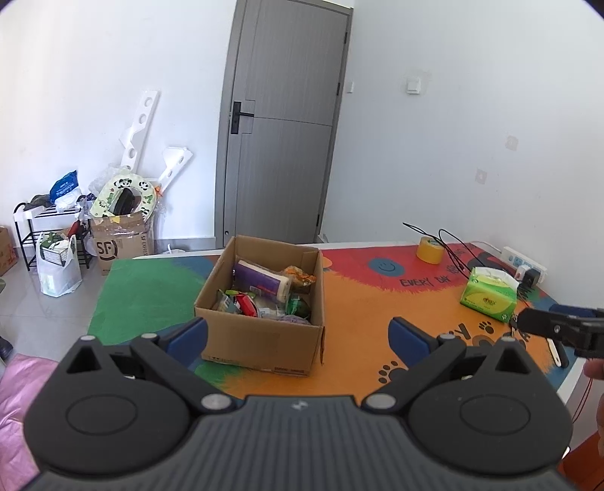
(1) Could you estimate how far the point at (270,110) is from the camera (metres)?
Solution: roughly 1.811 m
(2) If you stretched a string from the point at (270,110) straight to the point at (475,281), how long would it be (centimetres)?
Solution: roughly 177.1 cm
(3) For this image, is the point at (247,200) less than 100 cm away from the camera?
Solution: nope
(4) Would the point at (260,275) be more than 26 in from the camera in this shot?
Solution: nope
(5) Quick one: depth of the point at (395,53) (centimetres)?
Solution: roughly 126.4 cm
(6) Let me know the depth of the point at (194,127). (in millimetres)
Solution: roughly 1687 mm
